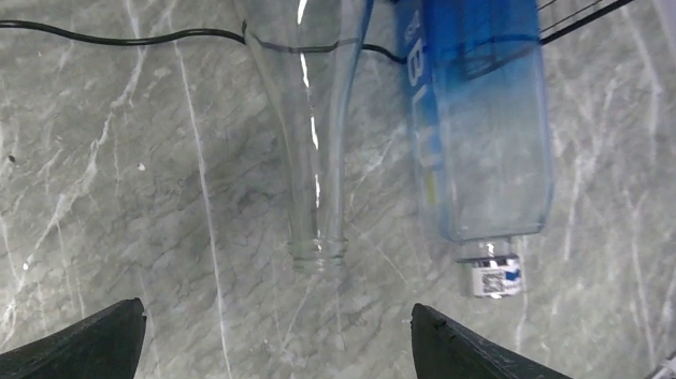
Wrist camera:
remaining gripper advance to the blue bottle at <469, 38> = 0.161 m
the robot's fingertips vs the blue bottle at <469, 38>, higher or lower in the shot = lower
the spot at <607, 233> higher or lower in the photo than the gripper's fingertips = higher
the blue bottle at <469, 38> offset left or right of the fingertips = right: 0.095 m
